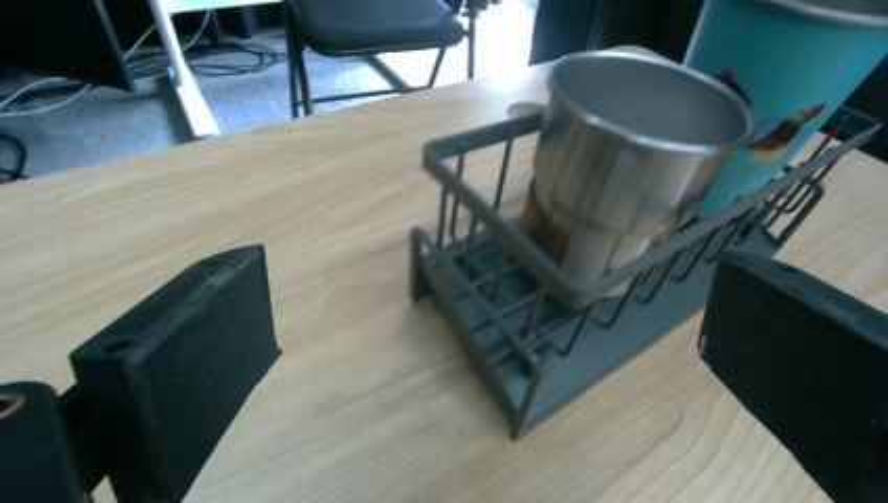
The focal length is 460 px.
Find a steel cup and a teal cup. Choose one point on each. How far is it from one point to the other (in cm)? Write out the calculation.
Steel cup: pixel (618, 175), depth ≈ 15.7 cm
Teal cup: pixel (780, 72), depth ≈ 19.1 cm
Gap across the image ≈ 9.6 cm
Depth gap = 19.1 − 15.7 = 3.4 cm
Straight-line distance = √(gap across the image² + depth gap²) = √(9.6² + 3.4²) = 10.2 cm
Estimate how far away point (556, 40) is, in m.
1.484
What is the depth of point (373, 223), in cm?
30.2
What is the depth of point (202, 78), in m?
1.672
